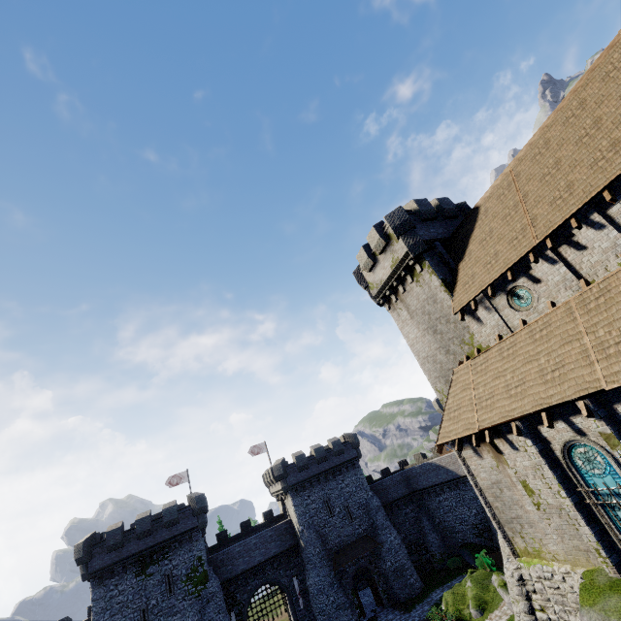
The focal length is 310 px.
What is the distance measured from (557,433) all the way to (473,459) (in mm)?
5141

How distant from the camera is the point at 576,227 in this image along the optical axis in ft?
40.1

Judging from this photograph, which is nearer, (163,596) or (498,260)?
(498,260)

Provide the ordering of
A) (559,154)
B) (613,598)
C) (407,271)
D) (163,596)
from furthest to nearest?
(163,596)
(407,271)
(559,154)
(613,598)

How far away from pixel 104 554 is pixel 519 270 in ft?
137

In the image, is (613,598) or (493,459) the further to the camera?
(493,459)

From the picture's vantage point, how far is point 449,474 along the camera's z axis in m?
38.0

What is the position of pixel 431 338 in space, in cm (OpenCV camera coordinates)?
(832, 190, 2138)

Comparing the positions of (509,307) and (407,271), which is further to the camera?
(407,271)

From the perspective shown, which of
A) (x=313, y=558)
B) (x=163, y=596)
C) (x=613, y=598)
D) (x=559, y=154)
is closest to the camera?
(x=613, y=598)

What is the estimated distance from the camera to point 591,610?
10062 mm

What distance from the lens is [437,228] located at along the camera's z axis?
2191cm

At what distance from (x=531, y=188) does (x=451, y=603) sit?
97.4 feet

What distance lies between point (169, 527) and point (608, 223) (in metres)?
41.2

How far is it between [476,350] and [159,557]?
116 ft

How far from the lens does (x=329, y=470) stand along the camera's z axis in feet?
127

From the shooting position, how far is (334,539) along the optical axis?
1388 inches

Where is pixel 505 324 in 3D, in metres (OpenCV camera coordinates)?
(10.13, 0.73, 16.17)

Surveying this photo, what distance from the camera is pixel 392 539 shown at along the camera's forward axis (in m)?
35.8

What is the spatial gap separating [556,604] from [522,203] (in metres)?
17.7

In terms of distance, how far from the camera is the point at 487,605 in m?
22.0

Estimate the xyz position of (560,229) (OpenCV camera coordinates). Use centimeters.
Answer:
(1072, -348, 1333)

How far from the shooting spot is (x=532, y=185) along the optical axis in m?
15.2
